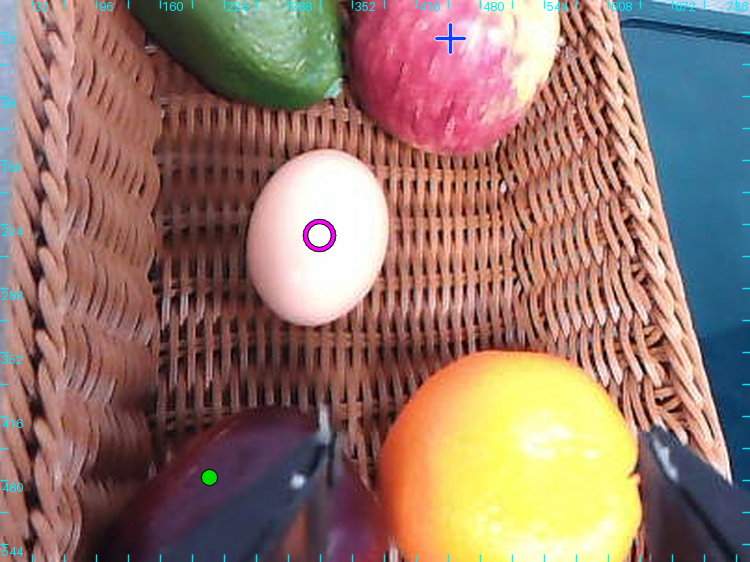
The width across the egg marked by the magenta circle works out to 0.043 meters.
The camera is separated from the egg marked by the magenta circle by 0.255 meters.
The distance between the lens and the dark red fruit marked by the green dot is 0.203 meters.
